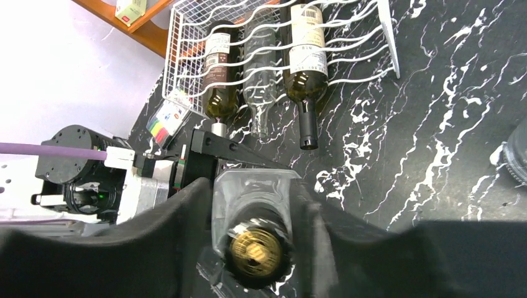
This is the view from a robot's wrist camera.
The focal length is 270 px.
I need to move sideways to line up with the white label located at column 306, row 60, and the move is 7.9 centimeters to the right.
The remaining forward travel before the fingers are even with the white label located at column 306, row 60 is 29.7 centimeters.
